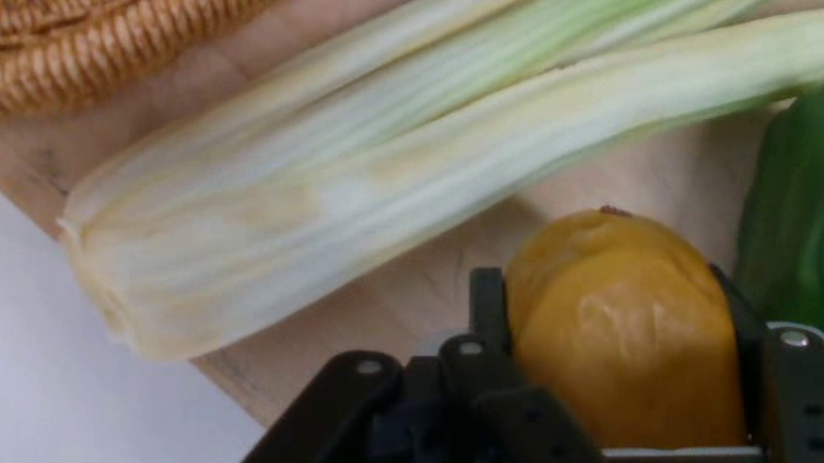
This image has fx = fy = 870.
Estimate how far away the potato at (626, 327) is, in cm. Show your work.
Actual size ≈ 4.4 cm
Endpoints: (510, 329), (752, 325)
Size in pixels = sqrt((752 - 510)^2 + (329 - 325)^2) = 242 px
Depth = focal length * actual size / size in pixels = 870 * 4.4 / 242 = 15.8 cm
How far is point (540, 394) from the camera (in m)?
0.122
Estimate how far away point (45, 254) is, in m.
0.232
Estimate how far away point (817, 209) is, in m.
0.210
